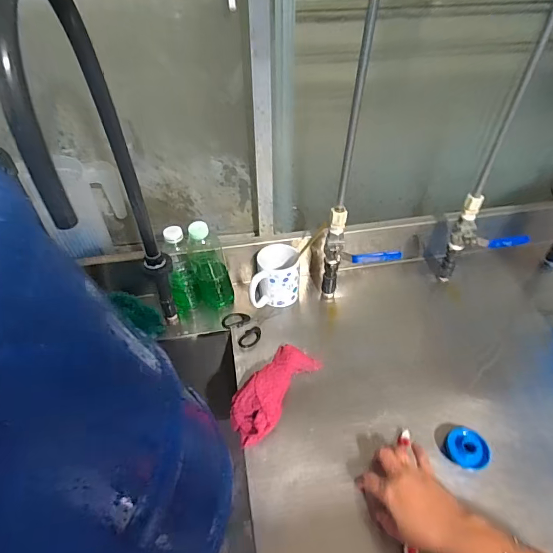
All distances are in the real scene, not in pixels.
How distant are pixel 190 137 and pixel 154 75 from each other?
0.12 m

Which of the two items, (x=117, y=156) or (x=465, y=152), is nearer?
(x=117, y=156)

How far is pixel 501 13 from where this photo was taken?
0.80 meters

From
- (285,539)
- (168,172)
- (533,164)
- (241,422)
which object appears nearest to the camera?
(285,539)

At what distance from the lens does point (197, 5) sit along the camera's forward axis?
0.61 m

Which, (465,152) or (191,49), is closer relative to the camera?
(191,49)

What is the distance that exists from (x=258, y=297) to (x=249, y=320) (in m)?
0.05

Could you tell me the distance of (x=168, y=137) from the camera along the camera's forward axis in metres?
0.73

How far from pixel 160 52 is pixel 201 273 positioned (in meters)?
0.37

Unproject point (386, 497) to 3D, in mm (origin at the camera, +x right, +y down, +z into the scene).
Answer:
(133, 269, 481)

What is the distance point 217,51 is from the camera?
65.3 cm

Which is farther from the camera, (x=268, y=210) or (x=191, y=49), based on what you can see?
(x=268, y=210)

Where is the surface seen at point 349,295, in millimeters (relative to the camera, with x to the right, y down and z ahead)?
(154, 39, 837)

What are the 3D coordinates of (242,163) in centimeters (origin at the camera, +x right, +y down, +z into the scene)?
(-6.8, -22.6, 79.5)

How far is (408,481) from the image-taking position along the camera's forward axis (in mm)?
475

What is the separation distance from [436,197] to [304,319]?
0.39 meters

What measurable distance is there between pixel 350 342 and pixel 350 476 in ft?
0.95

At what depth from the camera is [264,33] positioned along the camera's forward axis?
601mm

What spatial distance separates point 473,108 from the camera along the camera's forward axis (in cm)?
80.8

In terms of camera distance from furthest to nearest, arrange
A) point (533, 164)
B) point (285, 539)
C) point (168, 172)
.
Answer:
point (533, 164), point (168, 172), point (285, 539)

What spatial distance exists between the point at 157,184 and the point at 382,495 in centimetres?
66.3

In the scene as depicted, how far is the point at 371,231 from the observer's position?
31.58 inches

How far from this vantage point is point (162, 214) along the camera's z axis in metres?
0.85
